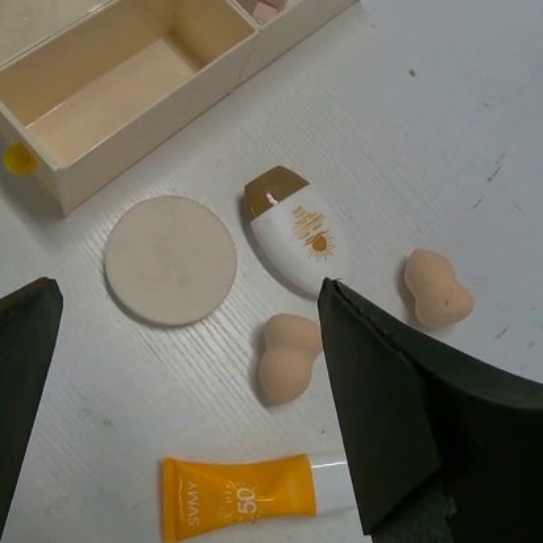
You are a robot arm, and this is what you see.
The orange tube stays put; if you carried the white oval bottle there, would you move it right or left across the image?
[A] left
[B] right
[A] left
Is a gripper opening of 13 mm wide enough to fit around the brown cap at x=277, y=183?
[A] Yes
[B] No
[B] No
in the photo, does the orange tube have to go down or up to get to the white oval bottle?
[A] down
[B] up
[B] up
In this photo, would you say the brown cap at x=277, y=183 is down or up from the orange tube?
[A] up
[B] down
[A] up
